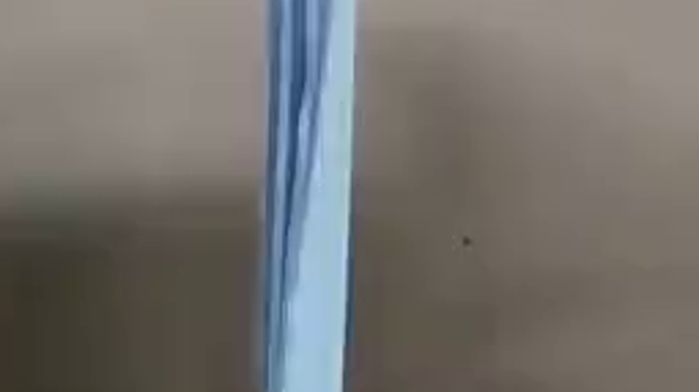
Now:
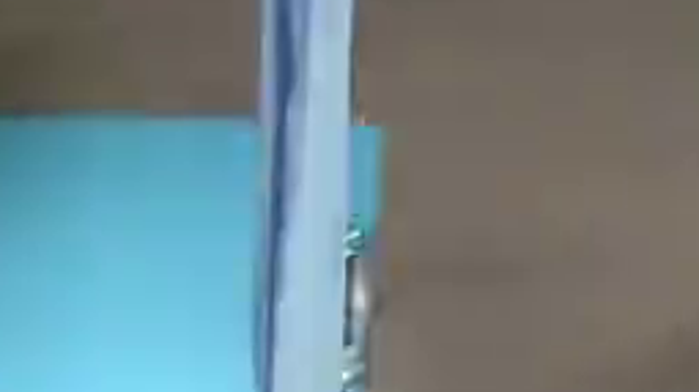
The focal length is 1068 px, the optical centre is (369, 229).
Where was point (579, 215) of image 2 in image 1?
out of view
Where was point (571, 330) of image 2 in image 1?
out of view
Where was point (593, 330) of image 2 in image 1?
out of view
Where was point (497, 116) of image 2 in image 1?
out of view
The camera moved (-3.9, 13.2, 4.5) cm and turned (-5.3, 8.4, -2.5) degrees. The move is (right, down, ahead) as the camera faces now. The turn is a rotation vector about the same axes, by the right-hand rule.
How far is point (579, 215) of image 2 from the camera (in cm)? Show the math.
Same point in image 1: out of view, so can't triangulate
Estimated depth ≈ 56.7 cm
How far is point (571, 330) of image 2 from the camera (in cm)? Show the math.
Same point in image 1: out of view, so can't triangulate
Estimated depth ≈ 59.3 cm
